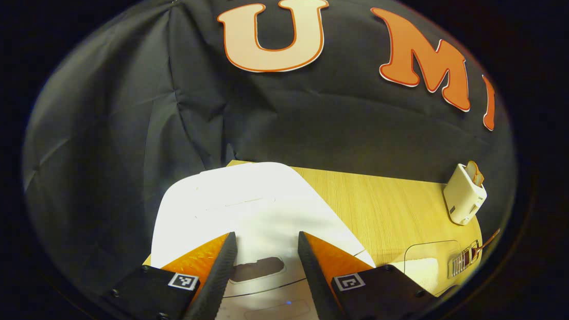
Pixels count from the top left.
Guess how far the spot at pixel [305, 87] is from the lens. From the viewpoint of this photo, the spot at pixel [305, 87] is 14.6 inches away.
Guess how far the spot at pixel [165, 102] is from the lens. From the viewpoint of this photo, the spot at pixel [165, 102] is 17.7 inches away.
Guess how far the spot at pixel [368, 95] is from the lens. From the viewpoint of this photo, the spot at pixel [368, 95] is 13.4 inches away.
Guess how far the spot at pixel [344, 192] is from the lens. From the viewpoint of this photo, the spot at pixel [344, 192] is 18.8 inches away.
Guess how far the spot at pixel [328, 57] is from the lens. From the viewpoint of this photo, the spot at pixel [328, 57] is 11.9 inches away.
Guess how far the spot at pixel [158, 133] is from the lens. From the viewpoint of this photo, the spot at pixel [158, 133] is 17.9 inches away.
